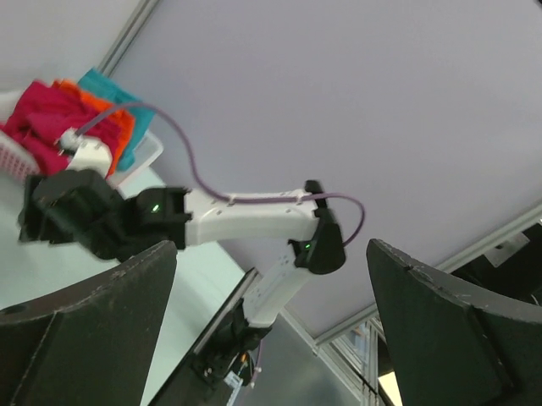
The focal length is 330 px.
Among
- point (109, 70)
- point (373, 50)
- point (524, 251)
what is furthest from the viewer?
point (109, 70)

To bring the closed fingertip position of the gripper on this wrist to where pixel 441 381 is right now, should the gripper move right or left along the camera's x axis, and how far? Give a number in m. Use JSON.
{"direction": "right", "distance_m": 0.045}

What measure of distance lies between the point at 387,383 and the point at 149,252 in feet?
4.305

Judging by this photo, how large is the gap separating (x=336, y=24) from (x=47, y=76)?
726 millimetres

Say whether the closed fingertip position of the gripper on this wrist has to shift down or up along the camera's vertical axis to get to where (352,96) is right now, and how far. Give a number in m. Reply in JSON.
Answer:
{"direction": "up", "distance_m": 0.283}

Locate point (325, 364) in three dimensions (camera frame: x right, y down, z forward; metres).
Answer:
(0.153, 0.473, 0.977)

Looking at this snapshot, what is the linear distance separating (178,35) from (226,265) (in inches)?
25.06

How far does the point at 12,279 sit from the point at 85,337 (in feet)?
1.901

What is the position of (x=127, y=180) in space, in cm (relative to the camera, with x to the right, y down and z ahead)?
(-35.2, -6.1, 79.3)

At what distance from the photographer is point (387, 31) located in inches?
29.28

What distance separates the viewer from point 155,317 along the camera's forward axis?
12.3cm

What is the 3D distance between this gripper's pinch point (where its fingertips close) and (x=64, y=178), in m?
0.323

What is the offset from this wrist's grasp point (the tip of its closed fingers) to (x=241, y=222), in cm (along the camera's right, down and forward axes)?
(-4.1, 0.4, 29.6)

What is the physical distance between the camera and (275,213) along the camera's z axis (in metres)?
0.455

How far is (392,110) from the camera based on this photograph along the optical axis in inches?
31.01

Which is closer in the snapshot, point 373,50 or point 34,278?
point 34,278

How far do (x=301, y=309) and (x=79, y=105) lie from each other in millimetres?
796

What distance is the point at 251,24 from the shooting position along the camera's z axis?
0.819m

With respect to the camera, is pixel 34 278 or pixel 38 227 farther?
pixel 34 278

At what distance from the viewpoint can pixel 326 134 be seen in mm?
847

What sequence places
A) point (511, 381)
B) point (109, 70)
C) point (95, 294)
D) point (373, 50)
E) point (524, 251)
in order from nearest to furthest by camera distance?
1. point (511, 381)
2. point (95, 294)
3. point (373, 50)
4. point (524, 251)
5. point (109, 70)

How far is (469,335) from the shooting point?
71 millimetres

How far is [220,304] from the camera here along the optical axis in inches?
32.43

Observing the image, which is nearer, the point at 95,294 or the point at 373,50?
the point at 95,294

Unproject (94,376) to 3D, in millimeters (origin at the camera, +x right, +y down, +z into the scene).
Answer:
(-45, 43, 82)

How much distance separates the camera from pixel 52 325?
0.066 meters

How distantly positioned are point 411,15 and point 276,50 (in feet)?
1.030
